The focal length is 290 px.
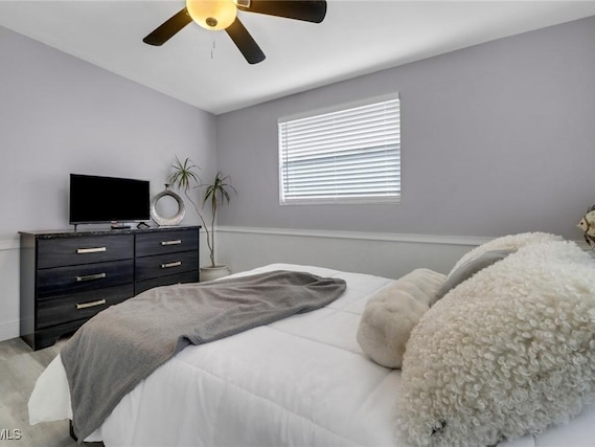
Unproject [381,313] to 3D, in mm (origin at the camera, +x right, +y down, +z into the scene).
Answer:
(268, 291, 957)

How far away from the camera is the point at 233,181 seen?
413 cm

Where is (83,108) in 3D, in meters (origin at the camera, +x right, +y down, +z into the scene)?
(-2.16, -1.15, 2.82)

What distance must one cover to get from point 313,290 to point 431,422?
1.04 m

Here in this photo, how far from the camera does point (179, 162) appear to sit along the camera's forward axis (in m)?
3.75

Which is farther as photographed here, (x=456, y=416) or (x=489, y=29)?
(x=489, y=29)

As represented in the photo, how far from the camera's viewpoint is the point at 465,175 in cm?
264

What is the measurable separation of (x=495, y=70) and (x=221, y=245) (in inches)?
145

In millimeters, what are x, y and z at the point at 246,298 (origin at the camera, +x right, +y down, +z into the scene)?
(-268, 389, 1494)

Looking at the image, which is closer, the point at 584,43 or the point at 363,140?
the point at 584,43

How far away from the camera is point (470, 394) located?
2.06 ft

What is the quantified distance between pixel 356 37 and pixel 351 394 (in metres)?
2.63

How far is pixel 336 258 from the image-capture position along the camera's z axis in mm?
3301

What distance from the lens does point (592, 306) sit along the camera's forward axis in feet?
2.01

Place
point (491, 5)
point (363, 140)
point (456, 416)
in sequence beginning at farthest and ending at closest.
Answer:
point (363, 140) → point (491, 5) → point (456, 416)

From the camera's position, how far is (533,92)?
7.81ft

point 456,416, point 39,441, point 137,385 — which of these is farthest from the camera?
point 39,441

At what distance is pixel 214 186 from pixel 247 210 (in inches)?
22.4

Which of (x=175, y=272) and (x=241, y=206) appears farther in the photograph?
(x=241, y=206)

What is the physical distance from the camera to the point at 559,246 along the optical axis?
116cm

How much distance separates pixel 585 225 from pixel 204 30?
3109 mm

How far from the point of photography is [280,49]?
2.62m

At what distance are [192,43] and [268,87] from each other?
3.47 ft
